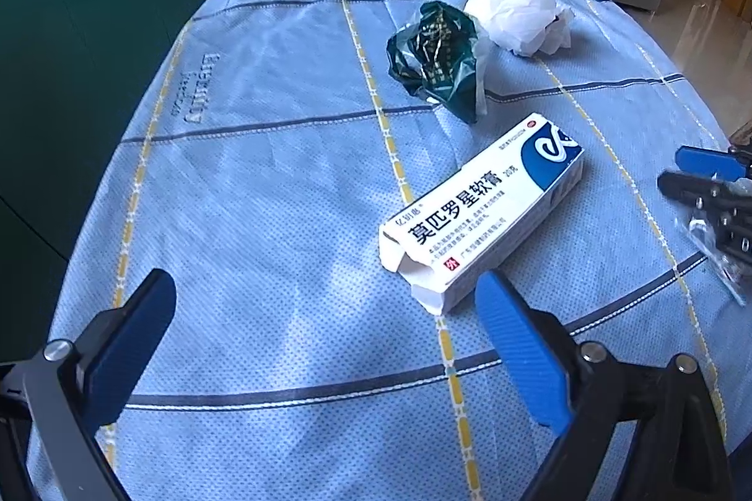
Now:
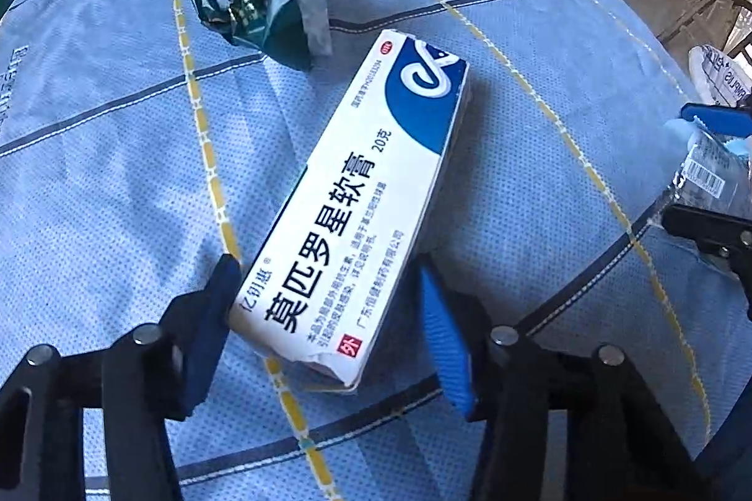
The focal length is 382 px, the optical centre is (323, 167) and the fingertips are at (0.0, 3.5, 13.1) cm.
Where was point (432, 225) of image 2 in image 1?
[538, 233]
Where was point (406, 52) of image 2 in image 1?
[543, 130]
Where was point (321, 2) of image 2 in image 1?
[482, 75]
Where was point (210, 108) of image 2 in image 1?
[397, 138]
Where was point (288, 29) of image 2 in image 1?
[465, 92]
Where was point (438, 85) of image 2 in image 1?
[557, 155]
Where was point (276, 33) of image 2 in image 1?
[458, 94]
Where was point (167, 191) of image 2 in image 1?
[366, 189]
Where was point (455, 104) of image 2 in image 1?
[566, 167]
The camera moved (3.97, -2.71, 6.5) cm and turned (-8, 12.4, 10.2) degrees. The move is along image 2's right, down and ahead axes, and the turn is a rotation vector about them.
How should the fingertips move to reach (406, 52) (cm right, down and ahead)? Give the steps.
Same point in image 1: (543, 130)
Lens distortion: too large to triangulate
Depth ≈ 15.2 cm
Right of the camera ≈ 3.5 cm
Down from the camera ≈ -4.8 cm
From the fingertips = (right, down, depth) - fingertips = (3.5, -4.8, 15.2) - (0.0, 3.5, 13.1) = (3.5, -8.3, 2.1) cm
Is that point where the fingertips would close? no
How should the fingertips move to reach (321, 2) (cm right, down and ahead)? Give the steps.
Same point in image 1: (482, 75)
Lens distortion: too large to triangulate
Depth ≈ 16.1 cm
Right of the camera ≈ -0.1 cm
Down from the camera ≈ -7.5 cm
From the fingertips = (right, down, depth) - fingertips = (-0.1, -7.5, 16.1) - (0.0, 3.5, 13.1) = (-0.1, -11.0, 3.0) cm
Is that point where the fingertips would close? no
